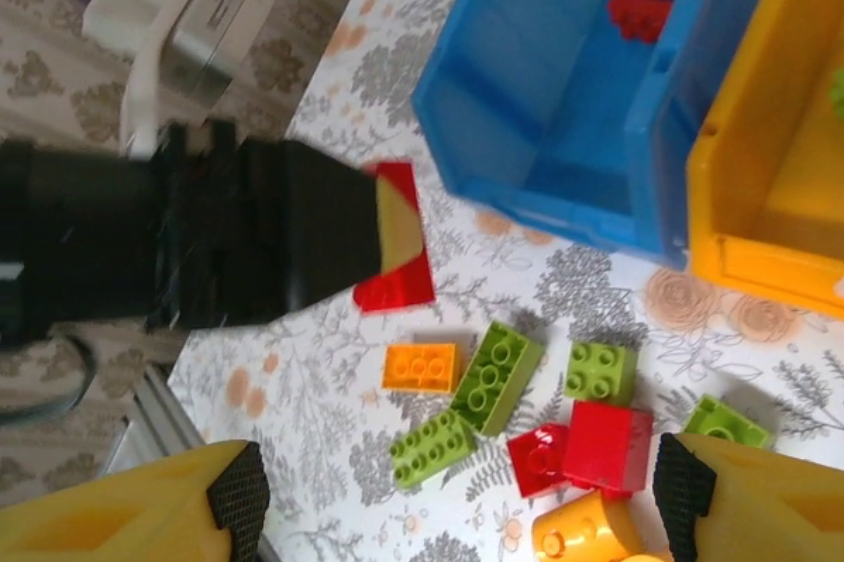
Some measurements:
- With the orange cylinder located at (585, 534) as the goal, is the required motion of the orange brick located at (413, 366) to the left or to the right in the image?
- Right.
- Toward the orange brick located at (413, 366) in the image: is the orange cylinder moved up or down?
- Up.
